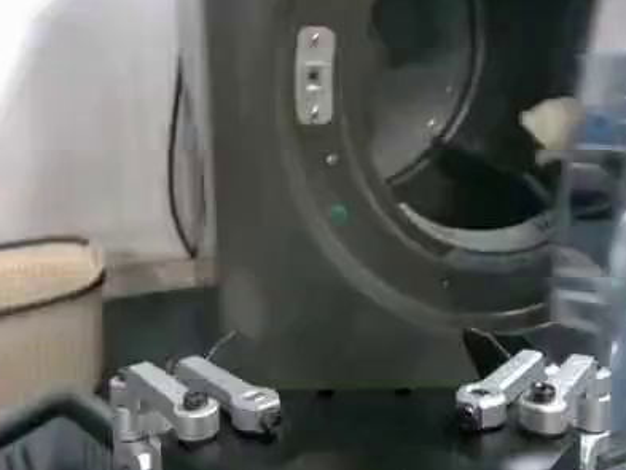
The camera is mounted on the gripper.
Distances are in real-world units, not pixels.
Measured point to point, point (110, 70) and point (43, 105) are 0.18 m apart.
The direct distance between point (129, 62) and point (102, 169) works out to 0.28 m.
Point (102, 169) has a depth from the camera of 1.38 m.
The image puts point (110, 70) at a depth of 1.32 m.
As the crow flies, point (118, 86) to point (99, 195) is 0.29 m.
